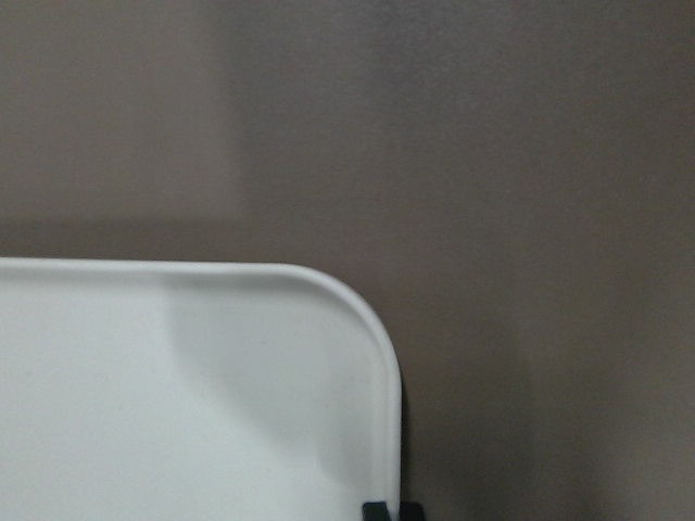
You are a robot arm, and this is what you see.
Would the spot at pixel [205, 312] be more than 40 centimeters from the camera in this shot? Return a boolean.

false

distance from the spot at pixel [205, 312] to the spot at pixel [451, 467]? Report lengths in cm. Answer in a sentence.

The real-world distance between the spot at pixel [205, 312] and the spot at pixel [451, 467] is approximately 9.6 centimeters.

Looking at this photo, what's the depth of the spot at pixel [275, 416]? Report lengths in cm. Answer in a sentence.

From where the picture was taken, the spot at pixel [275, 416] is about 16.7 centimeters away.

How far apart, point to point, are the spot at pixel [345, 99] and the spot at pixel [275, 416]? Report lengths in cm. Answer in a sentence.

The distance from the spot at pixel [345, 99] to the spot at pixel [275, 416] is 10.5 centimeters.

Which would the camera see as farther away: the spot at pixel [5, 174] or the spot at pixel [345, 99]? Answer in a sentence.

Between the spot at pixel [345, 99] and the spot at pixel [5, 174], the one that lies farther from the camera is the spot at pixel [5, 174].

